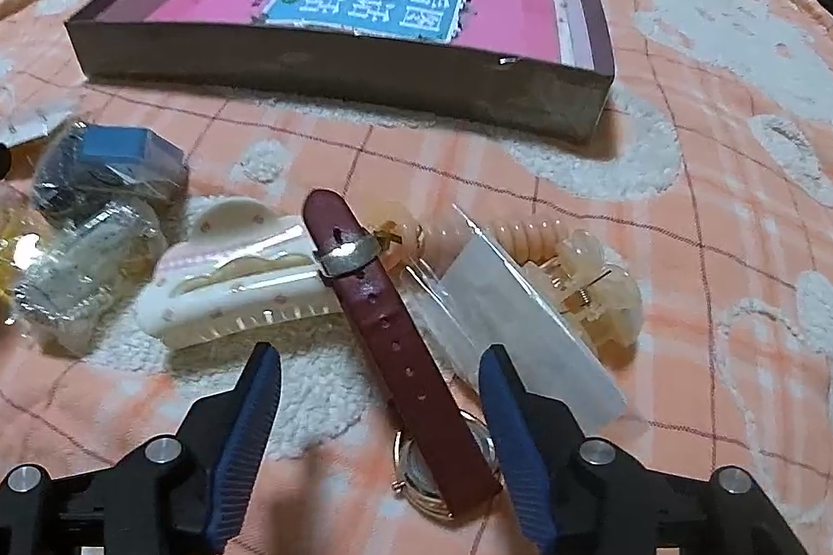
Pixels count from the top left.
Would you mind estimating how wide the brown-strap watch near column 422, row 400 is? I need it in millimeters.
About 13 millimeters
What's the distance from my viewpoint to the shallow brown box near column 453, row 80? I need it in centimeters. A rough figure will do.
About 21 centimeters
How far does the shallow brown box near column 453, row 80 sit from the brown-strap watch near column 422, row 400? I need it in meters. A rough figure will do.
About 0.14 meters
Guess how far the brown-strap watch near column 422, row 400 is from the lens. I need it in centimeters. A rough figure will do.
About 12 centimeters
